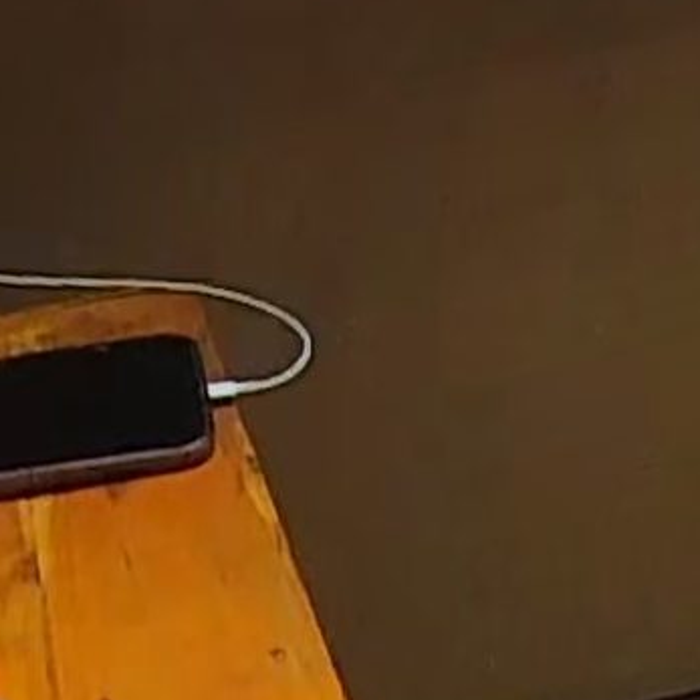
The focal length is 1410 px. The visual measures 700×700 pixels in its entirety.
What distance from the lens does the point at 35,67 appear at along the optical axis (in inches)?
17.99

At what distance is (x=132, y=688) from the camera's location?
437 mm

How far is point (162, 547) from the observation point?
496 millimetres

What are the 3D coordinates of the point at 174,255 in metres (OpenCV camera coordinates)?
(-0.075, -0.040, 0.597)

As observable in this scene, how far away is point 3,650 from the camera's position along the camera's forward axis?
17.49 inches

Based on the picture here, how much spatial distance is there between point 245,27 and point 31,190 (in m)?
0.154

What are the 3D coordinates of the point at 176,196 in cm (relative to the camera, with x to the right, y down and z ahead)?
(-6.9, -6.0, 55.3)

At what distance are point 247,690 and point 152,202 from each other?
0.211 m

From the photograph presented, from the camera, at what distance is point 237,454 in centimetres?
52.9

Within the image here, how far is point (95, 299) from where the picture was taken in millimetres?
615

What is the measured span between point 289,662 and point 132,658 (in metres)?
0.052

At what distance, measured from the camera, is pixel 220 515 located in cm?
50.8

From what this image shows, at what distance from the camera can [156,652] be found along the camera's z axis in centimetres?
45.0

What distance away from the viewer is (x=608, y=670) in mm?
1176

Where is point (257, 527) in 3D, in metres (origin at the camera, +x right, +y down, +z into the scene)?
(-0.033, 0.063, 0.501)
